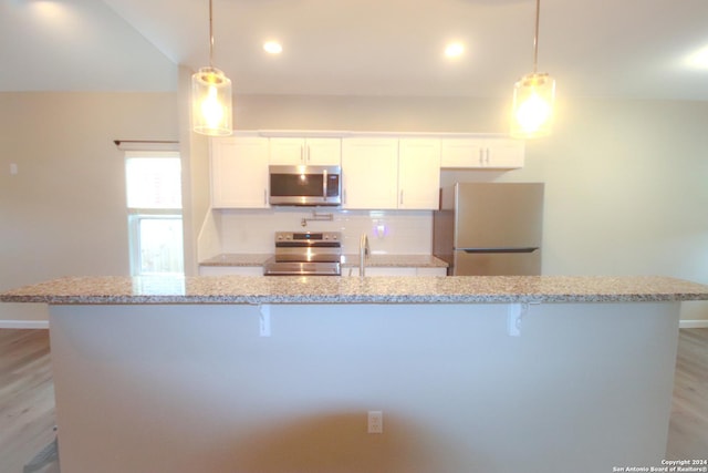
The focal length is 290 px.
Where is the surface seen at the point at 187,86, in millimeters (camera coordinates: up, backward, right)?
(1350, -2602, -1505)

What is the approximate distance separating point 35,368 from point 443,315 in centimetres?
357

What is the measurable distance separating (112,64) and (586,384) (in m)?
4.43

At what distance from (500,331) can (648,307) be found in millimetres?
691

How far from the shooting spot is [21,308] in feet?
10.9

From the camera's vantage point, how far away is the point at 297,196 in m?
2.89

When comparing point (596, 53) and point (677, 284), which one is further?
point (596, 53)

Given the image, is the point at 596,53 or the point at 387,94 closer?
the point at 596,53

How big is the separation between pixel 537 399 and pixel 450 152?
231cm

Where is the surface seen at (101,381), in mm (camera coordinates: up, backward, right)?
(-638, -1268, -1114)

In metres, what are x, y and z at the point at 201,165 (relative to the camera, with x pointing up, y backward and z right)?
(0.69, -2.81, -1.48)

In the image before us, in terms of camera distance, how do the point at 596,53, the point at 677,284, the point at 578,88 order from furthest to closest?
the point at 578,88 → the point at 596,53 → the point at 677,284

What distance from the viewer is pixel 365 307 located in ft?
4.09

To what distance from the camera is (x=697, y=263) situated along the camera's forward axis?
11.0 ft

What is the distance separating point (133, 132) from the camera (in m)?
3.16

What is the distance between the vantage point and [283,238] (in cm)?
324

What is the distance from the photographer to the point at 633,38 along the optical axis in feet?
7.00

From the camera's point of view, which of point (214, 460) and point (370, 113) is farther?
point (370, 113)

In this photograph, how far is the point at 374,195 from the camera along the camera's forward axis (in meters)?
3.00

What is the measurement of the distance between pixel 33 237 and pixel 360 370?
4.19m

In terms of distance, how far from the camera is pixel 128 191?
325cm

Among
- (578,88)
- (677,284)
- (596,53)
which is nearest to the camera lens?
(677,284)

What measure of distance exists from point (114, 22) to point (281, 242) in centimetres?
232
